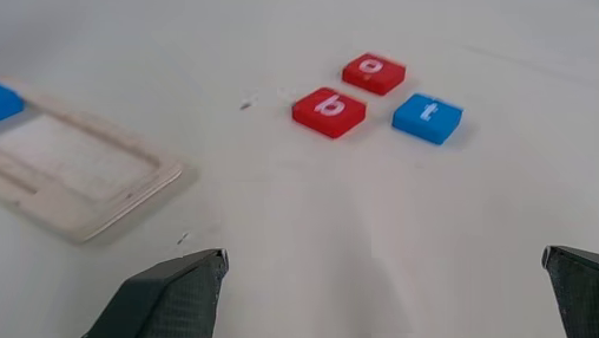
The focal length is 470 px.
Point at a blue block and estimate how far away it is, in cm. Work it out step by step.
Position in the image: (425, 117)
Edge pixels: (400, 107), (454, 129)
Apparent size = √((454 − 400)² + (129 − 107)²) = 58 px
Physical size ≈ 3.4 cm
Distance = focal length × physical size ÷ apparent size = 470 × 3.4 ÷ 58 = 27.6 cm
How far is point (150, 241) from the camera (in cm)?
19.8
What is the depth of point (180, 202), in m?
0.215
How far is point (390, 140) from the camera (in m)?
0.268
